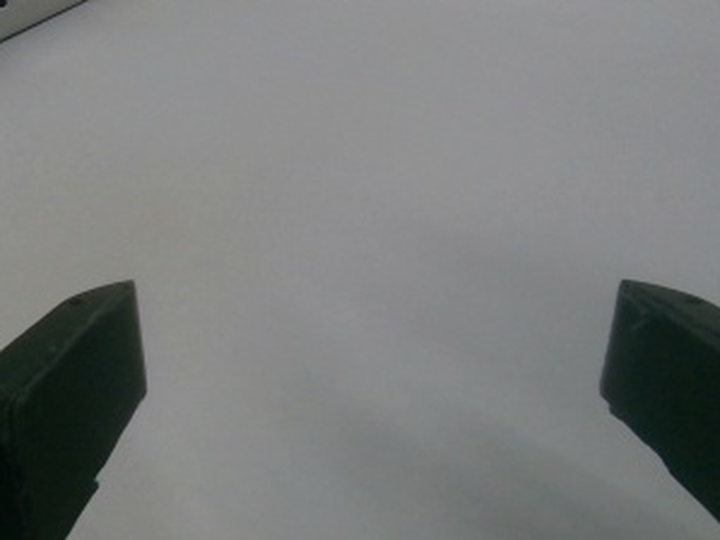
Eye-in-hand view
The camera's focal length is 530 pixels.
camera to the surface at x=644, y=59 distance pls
Looks like 9.4 inches.
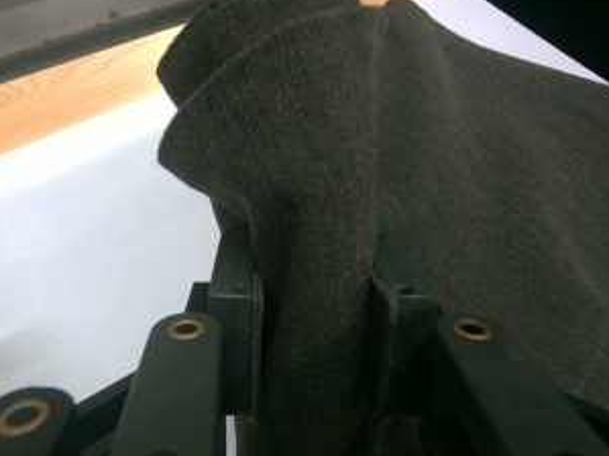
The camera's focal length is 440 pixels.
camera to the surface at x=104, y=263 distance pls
Looks like 10.8 inches.
